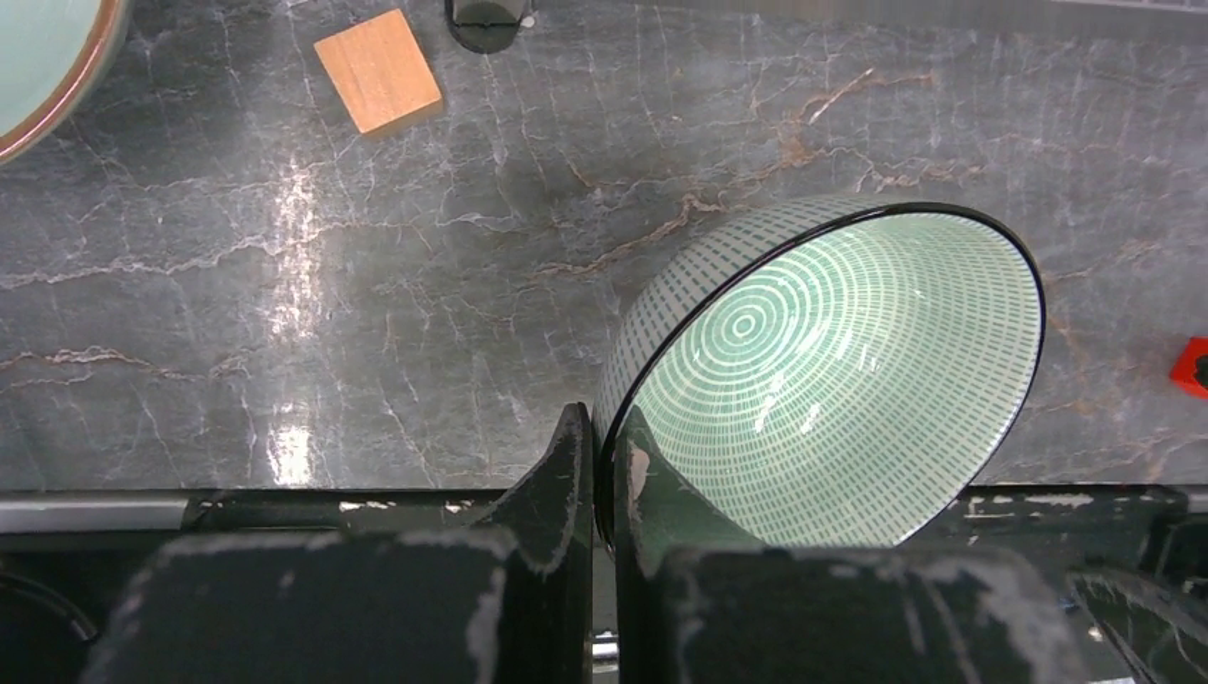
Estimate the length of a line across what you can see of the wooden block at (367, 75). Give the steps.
True size ≈ 2.5 cm
Endpoints: (336, 90), (420, 52)
Apparent size = √((420 − 336)² + (90 − 52)²) = 92 px
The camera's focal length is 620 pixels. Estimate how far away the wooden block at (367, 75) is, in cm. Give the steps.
Distance from the camera = focal length × true size ÷ apparent size = 620 × 2.5 ÷ 92 = 16.8 cm
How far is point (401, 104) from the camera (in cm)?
16.9
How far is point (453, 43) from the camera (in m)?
0.191
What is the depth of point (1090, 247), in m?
0.283
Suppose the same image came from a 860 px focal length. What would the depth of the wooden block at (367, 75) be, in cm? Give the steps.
Distance from the camera = focal length × true size ÷ apparent size = 860 × 2.5 ÷ 92 = 23.4 cm
